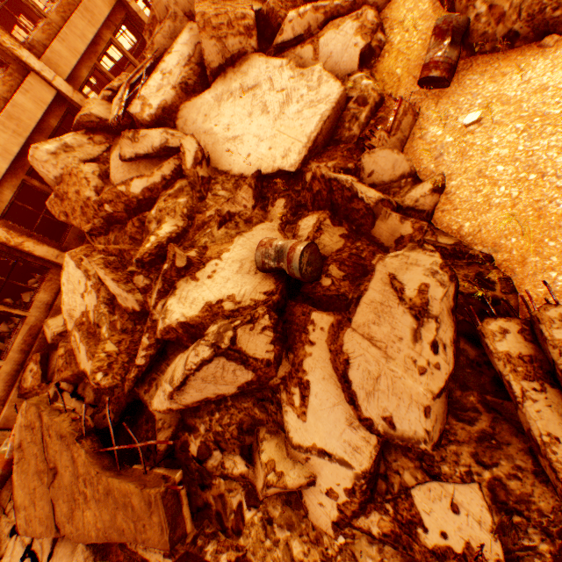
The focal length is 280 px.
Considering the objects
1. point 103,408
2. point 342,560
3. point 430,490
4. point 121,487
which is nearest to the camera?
point 430,490

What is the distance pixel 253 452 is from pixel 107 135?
30.9ft

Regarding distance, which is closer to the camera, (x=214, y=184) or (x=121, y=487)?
(x=121, y=487)

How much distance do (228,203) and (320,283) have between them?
2537 millimetres

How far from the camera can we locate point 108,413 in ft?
13.0

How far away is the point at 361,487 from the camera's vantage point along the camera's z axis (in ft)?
9.34

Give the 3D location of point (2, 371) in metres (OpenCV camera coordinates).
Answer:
(-7.50, 2.42, 7.55)

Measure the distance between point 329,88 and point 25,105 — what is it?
8812mm

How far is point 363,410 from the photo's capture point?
9.53ft

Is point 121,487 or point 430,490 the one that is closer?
point 430,490

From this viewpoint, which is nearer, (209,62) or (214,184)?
(214,184)

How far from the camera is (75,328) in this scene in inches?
247

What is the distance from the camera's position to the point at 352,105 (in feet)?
17.8

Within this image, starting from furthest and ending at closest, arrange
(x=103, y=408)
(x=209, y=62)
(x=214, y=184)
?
(x=209, y=62)
(x=214, y=184)
(x=103, y=408)

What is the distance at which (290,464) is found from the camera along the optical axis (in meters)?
3.35

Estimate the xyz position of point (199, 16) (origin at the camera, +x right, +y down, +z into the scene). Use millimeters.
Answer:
(-1751, -5708, 6059)

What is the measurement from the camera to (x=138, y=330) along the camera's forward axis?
5.45m

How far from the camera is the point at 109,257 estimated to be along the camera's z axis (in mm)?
5938

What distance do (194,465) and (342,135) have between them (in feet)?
20.3

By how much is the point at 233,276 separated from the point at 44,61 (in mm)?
10049

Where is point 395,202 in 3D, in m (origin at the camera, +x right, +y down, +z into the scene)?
(1.79, -1.23, 4.38)

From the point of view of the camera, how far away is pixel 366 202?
418cm

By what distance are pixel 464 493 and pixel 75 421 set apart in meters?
5.13
